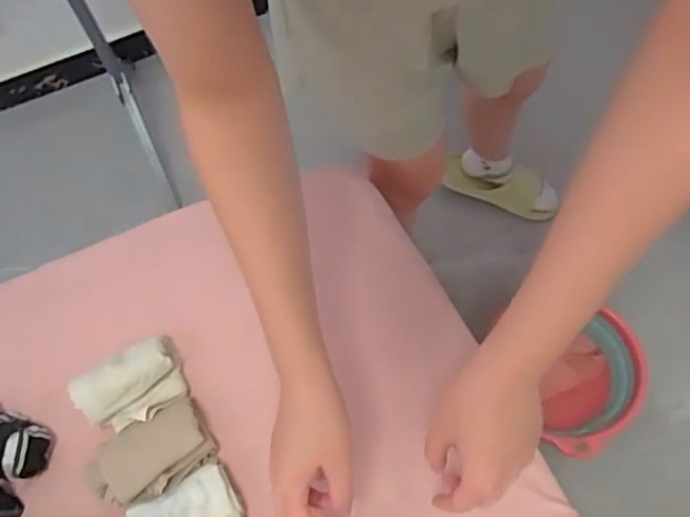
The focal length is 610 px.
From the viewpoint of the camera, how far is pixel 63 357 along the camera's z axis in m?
0.619

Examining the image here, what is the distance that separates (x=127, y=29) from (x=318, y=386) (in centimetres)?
101.8

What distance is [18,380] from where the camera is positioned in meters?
0.585

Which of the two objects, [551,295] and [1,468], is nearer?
[551,295]

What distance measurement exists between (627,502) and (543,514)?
0.702m

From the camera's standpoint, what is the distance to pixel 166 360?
0.564 metres

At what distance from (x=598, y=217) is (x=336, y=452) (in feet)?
0.773

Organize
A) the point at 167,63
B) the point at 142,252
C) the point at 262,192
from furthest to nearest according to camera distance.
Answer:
the point at 142,252 → the point at 262,192 → the point at 167,63

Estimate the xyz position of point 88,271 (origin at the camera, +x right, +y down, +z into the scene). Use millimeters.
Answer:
(-282, 15, 661)

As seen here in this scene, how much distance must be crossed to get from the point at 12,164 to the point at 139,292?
104.2cm

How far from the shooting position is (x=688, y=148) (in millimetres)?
334

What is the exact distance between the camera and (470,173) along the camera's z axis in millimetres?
1269

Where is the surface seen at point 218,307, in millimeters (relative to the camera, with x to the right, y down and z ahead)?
(-155, 60, 738)

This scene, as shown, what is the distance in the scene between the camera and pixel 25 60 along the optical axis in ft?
4.425

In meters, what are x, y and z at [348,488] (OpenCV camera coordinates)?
(0.002, 0.169, 0.441)

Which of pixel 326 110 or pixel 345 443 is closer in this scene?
pixel 345 443

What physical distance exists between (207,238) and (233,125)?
359 mm

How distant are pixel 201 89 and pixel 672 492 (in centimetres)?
111.3

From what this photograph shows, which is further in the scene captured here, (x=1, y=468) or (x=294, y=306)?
(x=1, y=468)

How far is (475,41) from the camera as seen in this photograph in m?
0.648

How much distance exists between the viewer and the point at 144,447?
20.94 inches

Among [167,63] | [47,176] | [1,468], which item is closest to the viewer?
[167,63]

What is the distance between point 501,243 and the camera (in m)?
1.543
